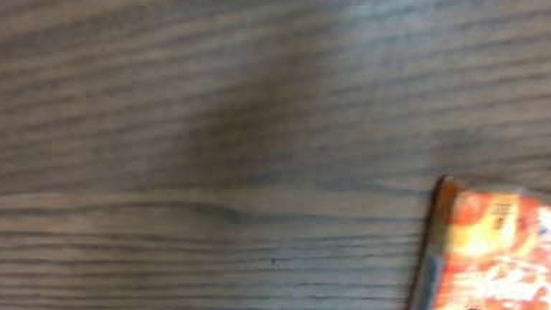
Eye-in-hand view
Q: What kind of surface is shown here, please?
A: A grey-brown wood-grain surface
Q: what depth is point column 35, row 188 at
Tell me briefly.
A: Somewhere near 7.6 inches.
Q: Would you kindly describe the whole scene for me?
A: The photo is a blurry close view of a grey-brown surface with dark wood grain. A red, orange and yellow printed item with some white lettering is partly visible in the lower right corner. The rest of the surface looks mostly empty, with a soft shadow near the upper middle.
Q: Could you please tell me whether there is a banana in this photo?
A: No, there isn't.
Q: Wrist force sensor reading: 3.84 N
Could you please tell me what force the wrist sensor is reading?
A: 3.84 N
